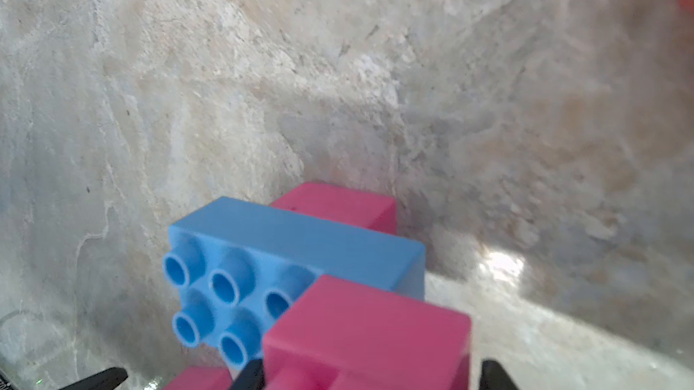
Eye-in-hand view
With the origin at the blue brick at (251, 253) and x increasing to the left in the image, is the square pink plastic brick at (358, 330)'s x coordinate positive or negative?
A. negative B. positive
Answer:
A
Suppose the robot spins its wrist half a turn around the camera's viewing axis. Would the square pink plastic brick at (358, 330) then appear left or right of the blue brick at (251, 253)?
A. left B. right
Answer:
A
